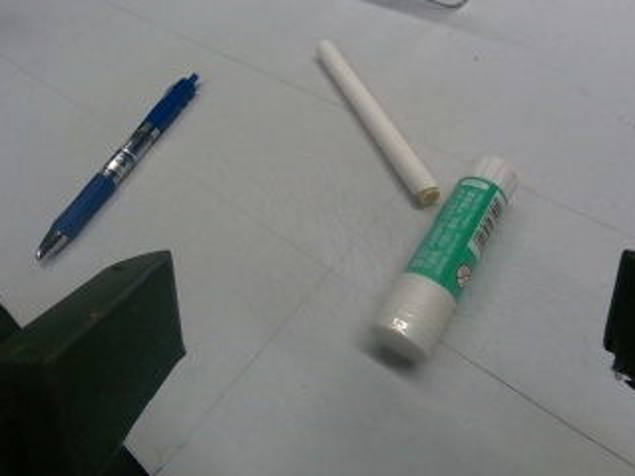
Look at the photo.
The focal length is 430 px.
The distance from the camera to the spot at (395, 204) is 0.22 meters.
Between the glue stick at (446, 255) and the spot at (434, 92), the more distant from the lens is the spot at (434, 92).
The Euclidean distance from the glue stick at (446, 255) to the white stick at (379, 124) measures 0.10 meters.
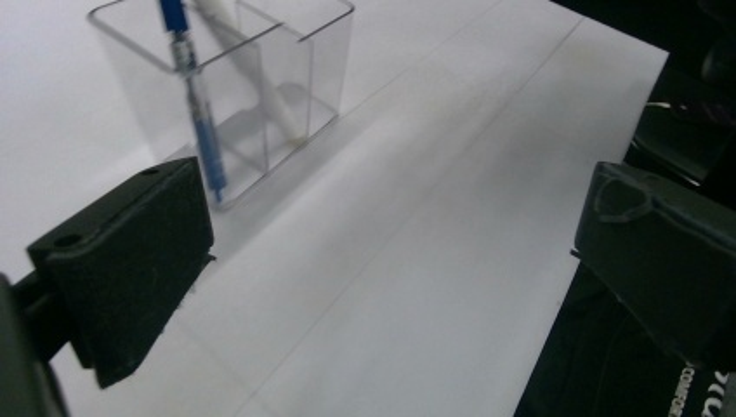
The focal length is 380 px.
The distance from the camera to the spot at (158, 134) is 0.20 meters.
Between the holder at (322, 70) and the spot at (629, 132), the more distant from the lens is the spot at (629, 132).
The Euclidean distance from the holder at (322, 70) to the spot at (47, 143) measures 0.18 meters.
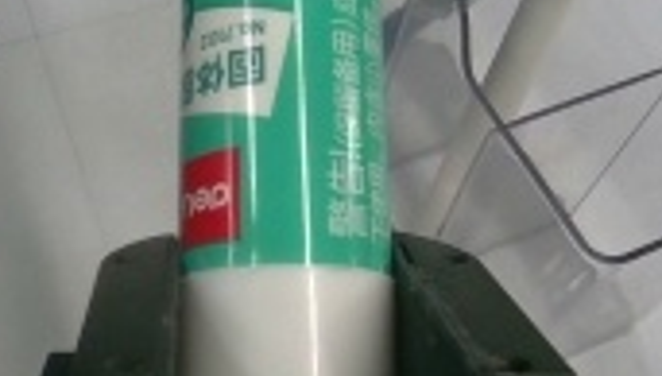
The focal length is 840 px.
The distance from the camera to the spot at (350, 156) is 0.10 meters.
Between the holder at (644, 125) and the spot at (536, 238), the more distant from the lens is the holder at (644, 125).
The Euclidean distance from the glue stick at (280, 87) to the white pen at (551, 9) measures 0.15 meters.
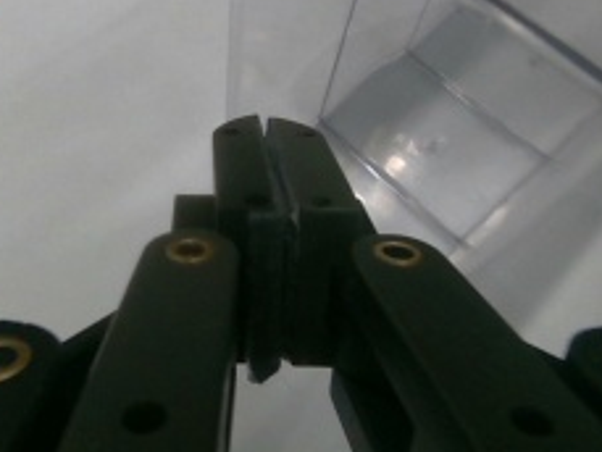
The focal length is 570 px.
The distance from the camera to the spot at (85, 400) is 0.05 meters.
Between the spot at (337, 9) and the spot at (308, 437), the more distant from the lens is the spot at (337, 9).
The Euclidean distance from the spot at (308, 437) to the organizer at (456, 103) measures 0.11 meters.
